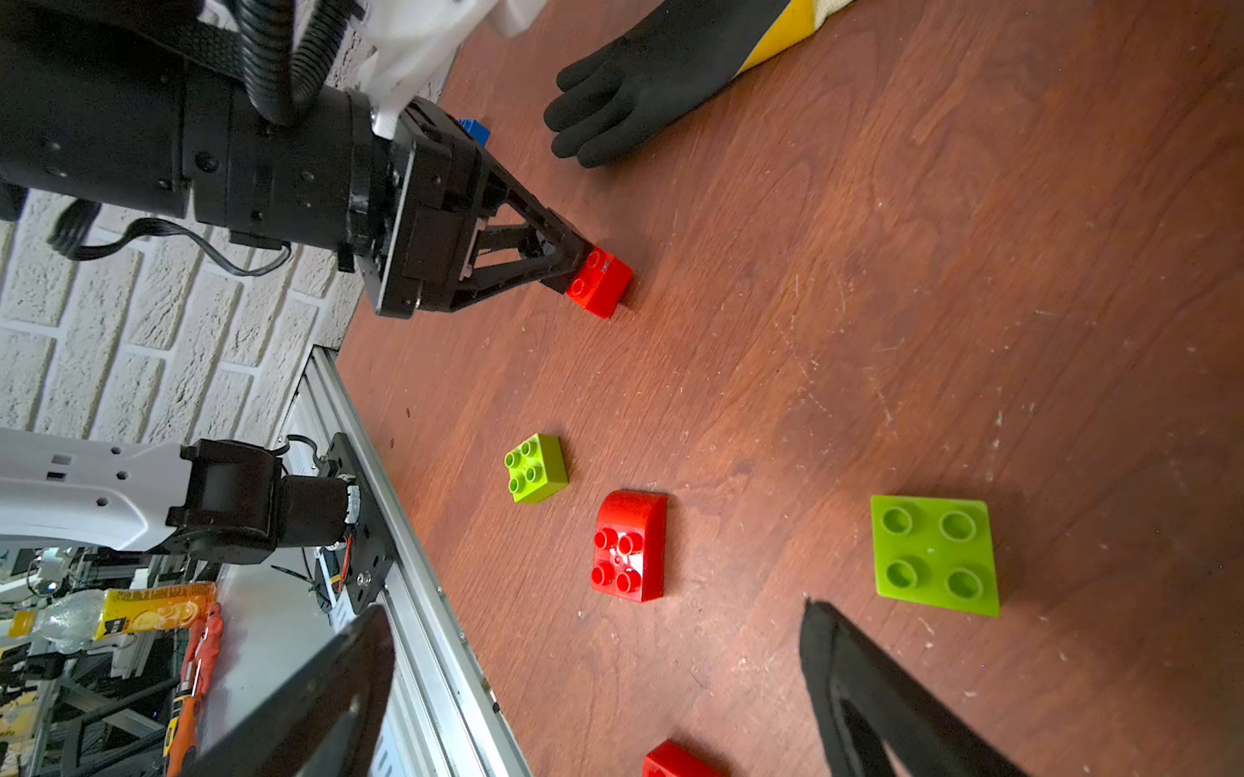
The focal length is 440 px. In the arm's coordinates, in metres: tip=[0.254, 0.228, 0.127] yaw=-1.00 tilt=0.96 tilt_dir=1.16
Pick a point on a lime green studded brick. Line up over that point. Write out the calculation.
Lime green studded brick: at (930, 535)
Spot straight below the gripper: (778, 579)
Offset right in the image ≈ 0.056 m
Offset up in the image ≈ 0.017 m
Image right, in the arm's axes = (cos(yaw), sin(yaw)) = (cos(-1.00), sin(-1.00)) = (0.540, -0.841)
Image up, in the arm's axes = (-sin(yaw), cos(yaw)) = (0.841, 0.540)
Move = offset right * image right + offset up * image up = 0.056 * (0.540, -0.841) + 0.017 * (0.841, 0.540) = (0.045, -0.038) m
Goal = tip + move = (0.254, 0.228) + (0.045, -0.038) = (0.299, 0.190) m
Length of the move = sqrt(0.045^2 + (-0.038)^2) = 0.059 m
Lined up to begin with (within 0.02 m)? 0.059 >= 0.02, so no
